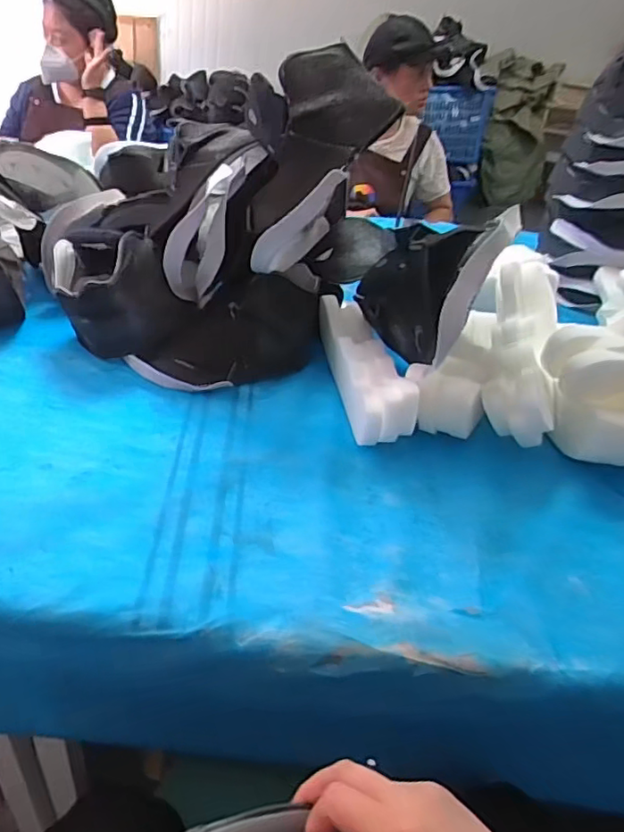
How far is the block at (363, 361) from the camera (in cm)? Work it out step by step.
Edges: (332, 296), (384, 442)
Real size ≈ 20.6 cm
Size in pixels = sqrt((384 - 332)^2 + (442 - 296)^2) = 155 px
Focal length ≈ 570 px
Distance from the camera = focal length * real size / size in pixels = 570 * 20.6 / 155 = 75.8 cm
